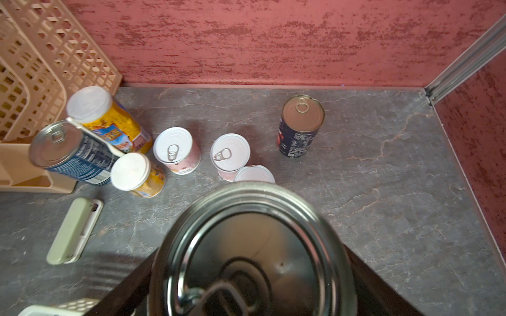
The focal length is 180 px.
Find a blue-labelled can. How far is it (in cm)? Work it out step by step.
Location: (303, 114)
Opposite edges: (296, 157), (306, 95)
Apparent size = sqrt((306 - 296)^2 + (157 - 95)^2) = 63 px
Actual size ≈ 11.9 cm
Distance = focal length * actual size / apparent size = 180 * 11.9 / 63 = 34.0 cm
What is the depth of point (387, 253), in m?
0.315
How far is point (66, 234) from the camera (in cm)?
30.8
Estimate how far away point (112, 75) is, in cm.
47.7
